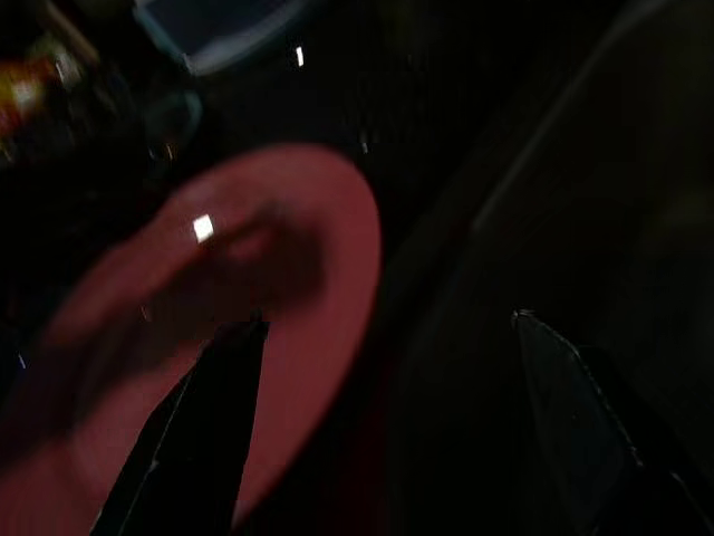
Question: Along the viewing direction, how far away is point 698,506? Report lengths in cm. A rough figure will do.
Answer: Depth: 6 cm.

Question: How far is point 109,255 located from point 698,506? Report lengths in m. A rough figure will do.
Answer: Roughly 0.31 m.

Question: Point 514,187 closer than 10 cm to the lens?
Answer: No.

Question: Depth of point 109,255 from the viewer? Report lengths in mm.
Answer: The depth is 290 mm.

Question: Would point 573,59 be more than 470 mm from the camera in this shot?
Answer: No.

